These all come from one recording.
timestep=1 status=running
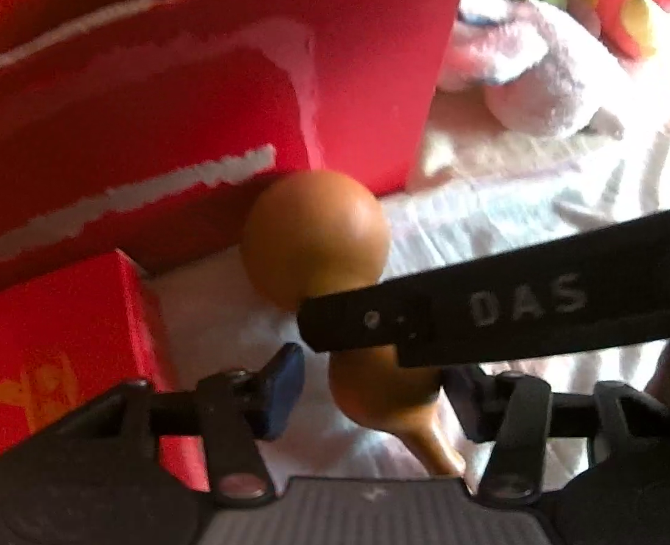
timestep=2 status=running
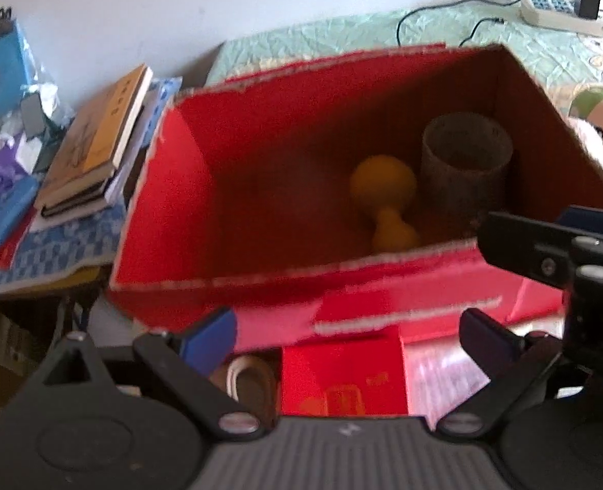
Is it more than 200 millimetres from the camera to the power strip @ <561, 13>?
Yes
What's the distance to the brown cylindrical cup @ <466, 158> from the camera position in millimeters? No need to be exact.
Approx. 340 millimetres
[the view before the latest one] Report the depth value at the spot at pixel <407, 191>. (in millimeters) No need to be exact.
Approx. 221 millimetres
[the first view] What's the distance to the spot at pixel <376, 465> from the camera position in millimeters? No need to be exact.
Approx. 168 millimetres
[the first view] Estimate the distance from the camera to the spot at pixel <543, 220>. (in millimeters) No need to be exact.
Approx. 221 millimetres
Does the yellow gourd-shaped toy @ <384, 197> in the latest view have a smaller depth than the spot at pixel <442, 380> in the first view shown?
No
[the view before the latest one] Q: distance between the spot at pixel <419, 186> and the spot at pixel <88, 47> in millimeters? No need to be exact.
Approx. 169 millimetres
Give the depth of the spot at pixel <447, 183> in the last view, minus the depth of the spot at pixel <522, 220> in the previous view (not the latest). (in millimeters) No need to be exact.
70 millimetres
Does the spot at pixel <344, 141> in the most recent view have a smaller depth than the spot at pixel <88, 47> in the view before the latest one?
No
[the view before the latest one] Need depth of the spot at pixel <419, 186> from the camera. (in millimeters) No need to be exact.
Approx. 222 millimetres
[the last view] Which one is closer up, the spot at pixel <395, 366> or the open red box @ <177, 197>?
The spot at pixel <395, 366>
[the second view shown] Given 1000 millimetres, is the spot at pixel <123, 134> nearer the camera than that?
Yes
